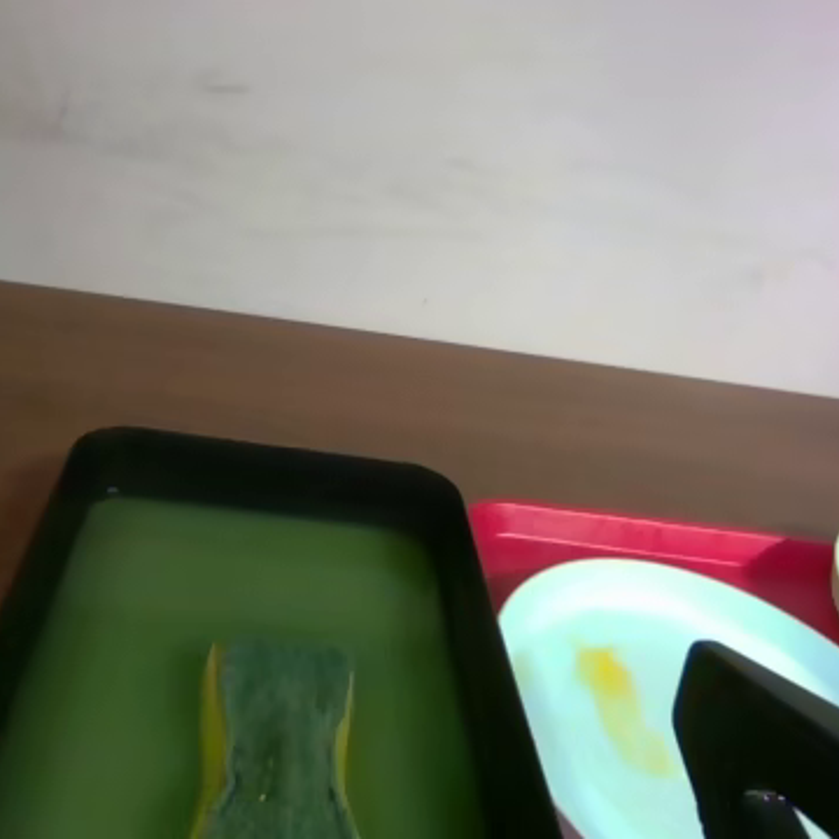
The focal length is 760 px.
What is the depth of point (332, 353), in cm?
58.8
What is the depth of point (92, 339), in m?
0.54
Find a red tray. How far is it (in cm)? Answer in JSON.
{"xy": [534, 537], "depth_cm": 41.4}
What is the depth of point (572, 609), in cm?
36.1
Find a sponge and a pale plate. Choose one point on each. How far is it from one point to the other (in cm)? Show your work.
Sponge: at (276, 686), depth ≈ 26.5 cm
Pale plate: at (607, 618), depth ≈ 36.3 cm
Difference across the image ≈ 15.5 cm
Depth difference = 36.3 - 26.5 = 9.8 cm
Straight-line distance = √(difference across the image² + depth difference²) = √(15.5² + 9.8²) = 18.3 cm
